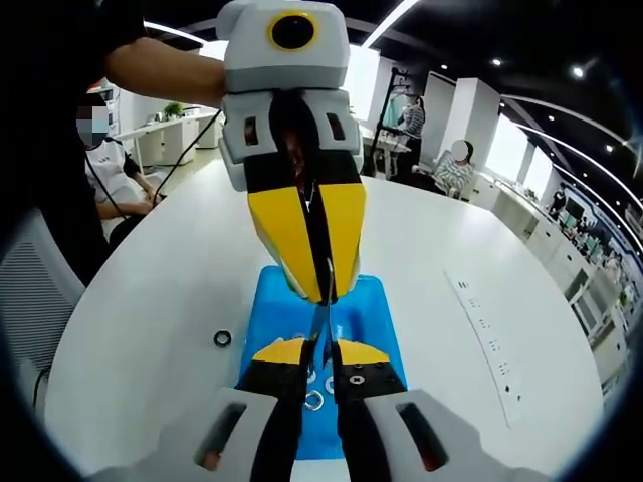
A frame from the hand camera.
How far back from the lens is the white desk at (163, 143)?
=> 2.361 metres.
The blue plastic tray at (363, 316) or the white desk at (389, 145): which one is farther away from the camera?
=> The white desk.
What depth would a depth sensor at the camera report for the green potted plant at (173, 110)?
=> 2.294 metres.
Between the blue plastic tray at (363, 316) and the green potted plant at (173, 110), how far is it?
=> 3.941 metres.
